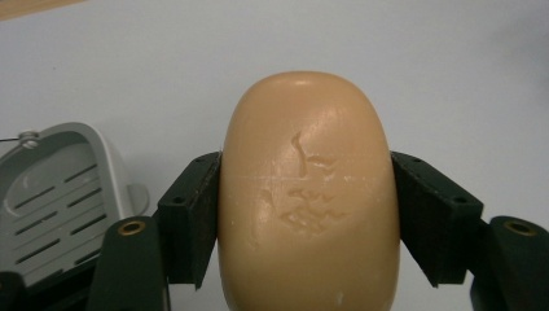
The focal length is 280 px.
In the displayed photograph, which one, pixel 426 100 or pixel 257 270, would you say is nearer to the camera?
pixel 257 270

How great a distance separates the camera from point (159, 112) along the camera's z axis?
0.232m

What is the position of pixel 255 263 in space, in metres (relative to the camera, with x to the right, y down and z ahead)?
(-0.005, 0.028, 0.072)

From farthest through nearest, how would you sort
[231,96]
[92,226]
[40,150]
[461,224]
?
[231,96] → [40,150] → [92,226] → [461,224]

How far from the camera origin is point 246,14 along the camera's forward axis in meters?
0.303

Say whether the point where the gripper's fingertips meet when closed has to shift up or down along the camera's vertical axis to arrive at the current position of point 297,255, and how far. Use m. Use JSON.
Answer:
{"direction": "down", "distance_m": 0.018}

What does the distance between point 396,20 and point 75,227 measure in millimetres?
353

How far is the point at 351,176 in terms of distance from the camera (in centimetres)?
7.9

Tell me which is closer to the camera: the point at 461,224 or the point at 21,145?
the point at 461,224

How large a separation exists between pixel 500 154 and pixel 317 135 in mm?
232

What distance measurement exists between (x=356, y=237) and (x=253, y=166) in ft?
0.111

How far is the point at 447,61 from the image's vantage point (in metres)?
0.287

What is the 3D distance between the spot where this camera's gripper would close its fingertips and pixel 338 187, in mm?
37

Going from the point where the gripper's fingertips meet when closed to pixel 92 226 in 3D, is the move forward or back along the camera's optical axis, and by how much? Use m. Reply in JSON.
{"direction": "forward", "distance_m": 0.031}

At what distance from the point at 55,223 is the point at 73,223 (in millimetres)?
12

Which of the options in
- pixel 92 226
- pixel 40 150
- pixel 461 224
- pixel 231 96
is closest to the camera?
pixel 461 224

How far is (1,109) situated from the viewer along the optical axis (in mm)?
225

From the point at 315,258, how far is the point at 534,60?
0.370 metres

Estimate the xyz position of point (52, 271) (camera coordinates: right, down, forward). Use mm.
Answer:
(-112, 58, 140)

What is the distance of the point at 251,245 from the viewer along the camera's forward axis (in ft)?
0.241

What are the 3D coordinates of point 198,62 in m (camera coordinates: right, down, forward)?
(-0.071, -0.087, 0.263)

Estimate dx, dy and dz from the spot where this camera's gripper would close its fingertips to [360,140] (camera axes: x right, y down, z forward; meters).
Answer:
(0.016, -0.012, -0.031)

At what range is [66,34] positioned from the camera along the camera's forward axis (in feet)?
0.890

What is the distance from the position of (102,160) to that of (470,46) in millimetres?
362

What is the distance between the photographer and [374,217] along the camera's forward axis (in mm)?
77

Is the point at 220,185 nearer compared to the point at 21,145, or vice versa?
the point at 220,185

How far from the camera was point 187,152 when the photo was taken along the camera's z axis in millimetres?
215
